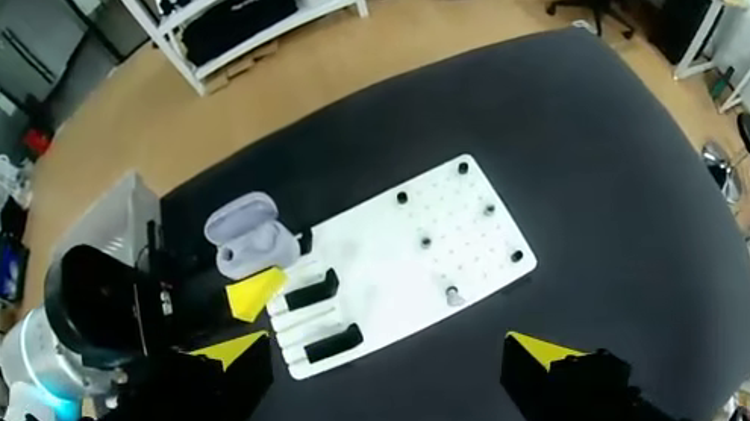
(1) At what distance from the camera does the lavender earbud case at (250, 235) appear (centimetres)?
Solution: Roughly 17.8 cm.
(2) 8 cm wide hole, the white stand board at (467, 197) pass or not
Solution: No.
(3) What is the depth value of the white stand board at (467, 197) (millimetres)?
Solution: Roughly 362 mm.
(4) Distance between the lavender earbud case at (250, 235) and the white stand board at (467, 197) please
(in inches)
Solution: Roughly 9.9 in.
